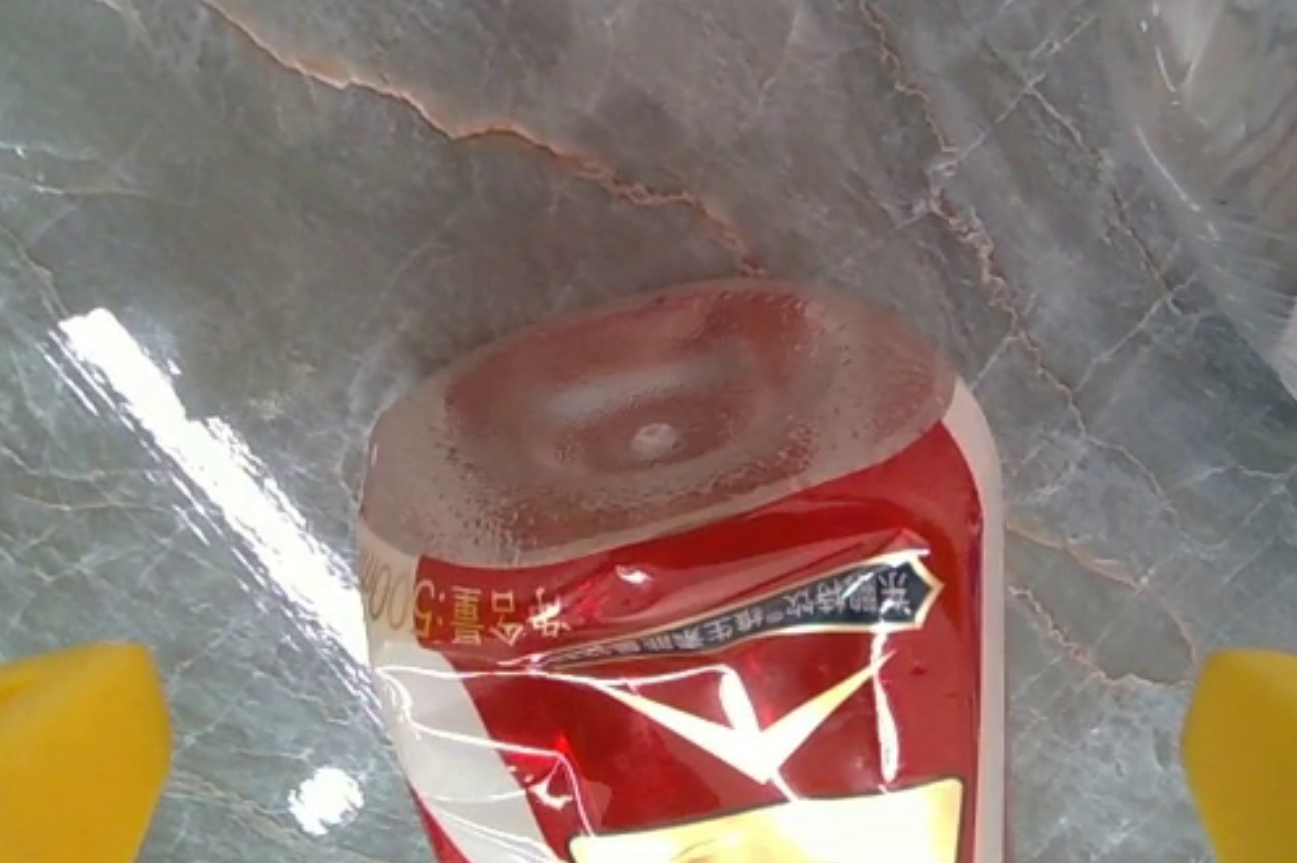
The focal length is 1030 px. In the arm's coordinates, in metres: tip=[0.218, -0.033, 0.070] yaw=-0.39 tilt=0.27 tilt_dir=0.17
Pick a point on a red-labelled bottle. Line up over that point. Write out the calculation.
Red-labelled bottle: pixel (699, 655)
Where the gripper would land: (669, 689)
Offset right in the image ≈ 0.003 m
Offset up in the image ≈ 0.002 m
Image right, in the arm's axes = (cos(yaw), sin(yaw)) = (cos(-0.39), sin(-0.39)) = (0.925, -0.380)
Image up, in the arm's axes = (-sin(yaw), cos(yaw)) = (0.380, 0.925)
Move = offset right × image right + offset up × image up = 0.003 × (0.925, -0.380) + 0.002 × (0.380, 0.925) = (0.004, 0.001) m
Target = tip + move = (0.218, -0.033) + (0.004, 0.001) = (0.222, -0.032) m
Distance to move = √(0.004² + 0.001²) = 0.004 m
Lined up already (within 0.02 m)? 0.004 < 0.02, so yes
